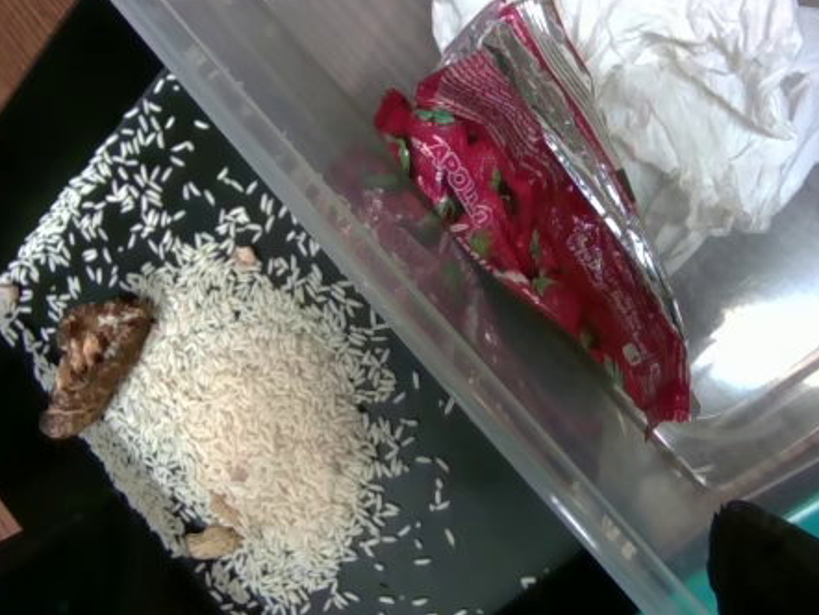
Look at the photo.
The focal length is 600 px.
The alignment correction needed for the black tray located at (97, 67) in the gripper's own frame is 12 cm left and 6 cm up.
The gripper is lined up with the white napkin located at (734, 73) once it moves 9 cm right and 6 cm up.
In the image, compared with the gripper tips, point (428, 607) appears lower.
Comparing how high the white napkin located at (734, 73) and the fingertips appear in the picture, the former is higher.
